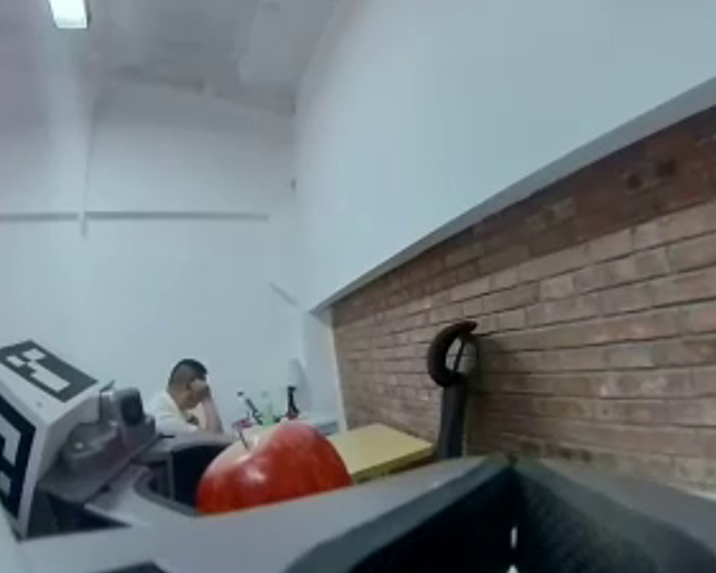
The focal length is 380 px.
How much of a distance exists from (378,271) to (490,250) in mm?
613

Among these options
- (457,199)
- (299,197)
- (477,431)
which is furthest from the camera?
(299,197)

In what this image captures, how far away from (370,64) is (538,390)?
137.5 centimetres

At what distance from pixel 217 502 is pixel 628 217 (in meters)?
0.736

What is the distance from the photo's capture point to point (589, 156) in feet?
1.935

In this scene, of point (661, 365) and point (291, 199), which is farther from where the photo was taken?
point (291, 199)

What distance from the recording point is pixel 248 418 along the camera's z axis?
210.0 cm

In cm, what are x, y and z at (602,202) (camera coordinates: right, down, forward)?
(47.1, -17.4, 64.7)

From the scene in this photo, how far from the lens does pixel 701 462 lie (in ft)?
1.477

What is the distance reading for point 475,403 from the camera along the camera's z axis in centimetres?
111.1

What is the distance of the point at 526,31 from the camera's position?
65.4cm

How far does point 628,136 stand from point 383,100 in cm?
100.7

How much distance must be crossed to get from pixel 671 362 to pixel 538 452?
45.9 cm

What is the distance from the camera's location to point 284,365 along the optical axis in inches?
98.06

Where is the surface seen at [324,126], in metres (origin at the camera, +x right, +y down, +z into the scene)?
(-0.213, -0.844, 2.090)

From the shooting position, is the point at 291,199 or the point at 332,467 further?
the point at 291,199

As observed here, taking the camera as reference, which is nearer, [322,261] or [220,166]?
[322,261]

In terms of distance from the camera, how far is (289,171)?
283.6 cm

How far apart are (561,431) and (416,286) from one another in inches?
31.03

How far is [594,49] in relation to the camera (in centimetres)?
49.7

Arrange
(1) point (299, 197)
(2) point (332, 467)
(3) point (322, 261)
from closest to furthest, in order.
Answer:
(2) point (332, 467) < (3) point (322, 261) < (1) point (299, 197)

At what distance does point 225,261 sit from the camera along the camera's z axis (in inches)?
100.92

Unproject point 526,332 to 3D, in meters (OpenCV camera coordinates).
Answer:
(0.403, 0.118, 0.888)
